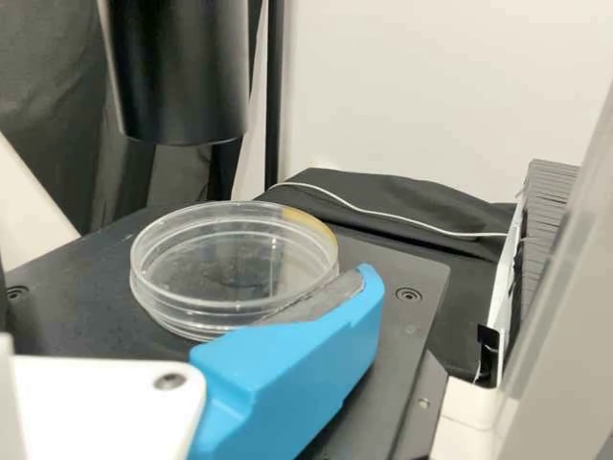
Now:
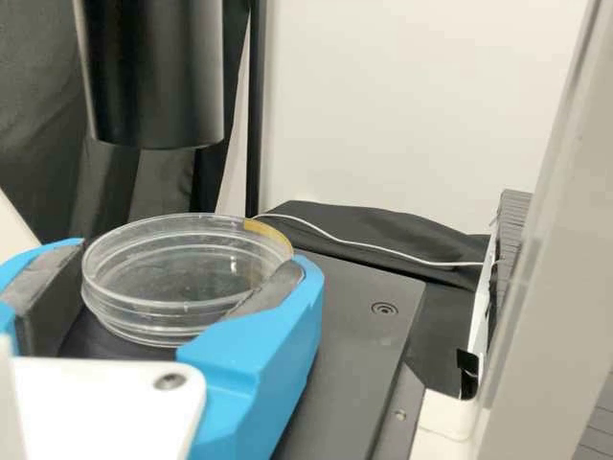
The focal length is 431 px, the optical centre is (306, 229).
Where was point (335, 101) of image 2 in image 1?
[359, 151]
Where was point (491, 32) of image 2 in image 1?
[511, 85]
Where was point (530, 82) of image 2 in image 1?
[551, 133]
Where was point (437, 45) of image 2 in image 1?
[457, 99]
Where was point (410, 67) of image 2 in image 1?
[431, 119]
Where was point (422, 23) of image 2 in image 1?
[442, 79]
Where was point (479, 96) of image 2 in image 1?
[501, 146]
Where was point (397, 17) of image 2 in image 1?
[418, 74]
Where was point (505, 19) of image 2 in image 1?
[523, 74]
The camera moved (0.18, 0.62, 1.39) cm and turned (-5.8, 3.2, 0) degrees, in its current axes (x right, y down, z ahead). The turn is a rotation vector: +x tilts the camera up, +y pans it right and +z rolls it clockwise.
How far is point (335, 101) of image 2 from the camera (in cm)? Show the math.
Same point in image 1: (359, 151)
Lens distortion: small
Without the rotation = (359, 151) rotated by (5.8, -3.2, 0) degrees = (336, 105)
Parallax in y = 105 - 101 = 4 px, too small to triangulate
Depth by eye ≈ 84.7 cm
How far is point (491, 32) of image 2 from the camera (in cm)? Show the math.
Same point in image 1: (511, 85)
Lens distortion: small
Without the rotation = (511, 85) rotated by (5.8, -3.2, 0) degrees = (490, 39)
Parallax in y = 39 - 32 = 7 px, too small to triangulate
Depth by eye ≈ 68.6 cm
